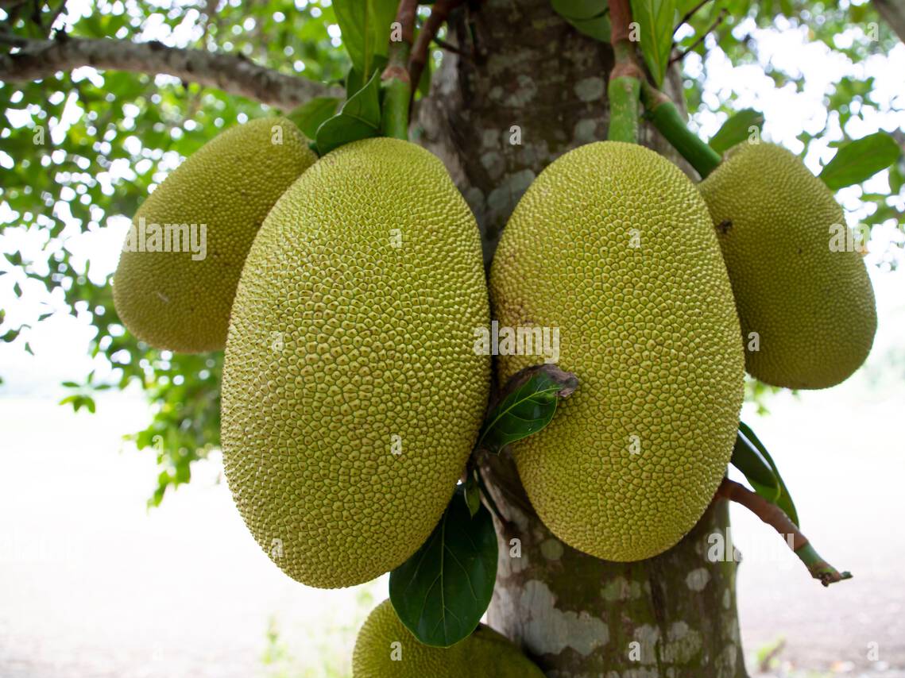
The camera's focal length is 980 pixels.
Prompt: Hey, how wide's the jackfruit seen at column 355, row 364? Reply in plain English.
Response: That'd be about 0.212 m.

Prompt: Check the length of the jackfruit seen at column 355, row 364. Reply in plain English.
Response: Probably 0.363 m.

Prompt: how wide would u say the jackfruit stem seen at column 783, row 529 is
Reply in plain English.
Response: Probably around 0.018 m.

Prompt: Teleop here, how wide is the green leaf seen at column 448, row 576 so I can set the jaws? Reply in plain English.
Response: Just about 0.083 m.

